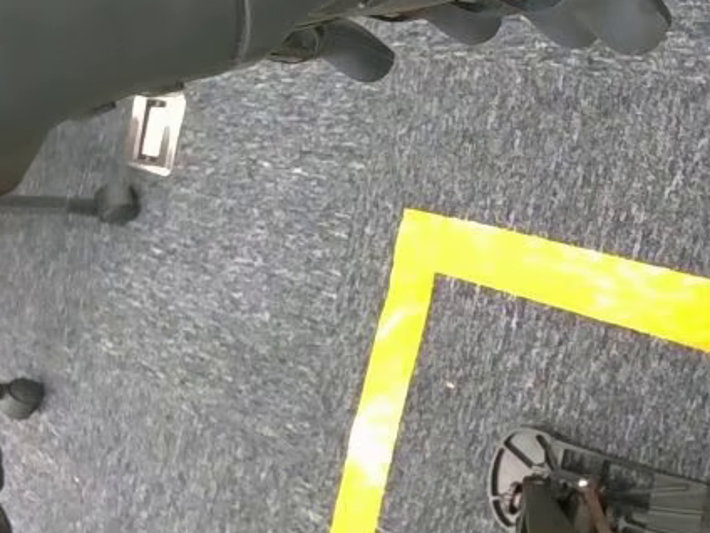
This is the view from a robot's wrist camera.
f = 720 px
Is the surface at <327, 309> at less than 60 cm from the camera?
No.
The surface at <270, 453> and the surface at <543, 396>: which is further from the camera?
The surface at <270, 453>.
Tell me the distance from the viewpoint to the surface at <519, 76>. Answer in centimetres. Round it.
About 70 cm.
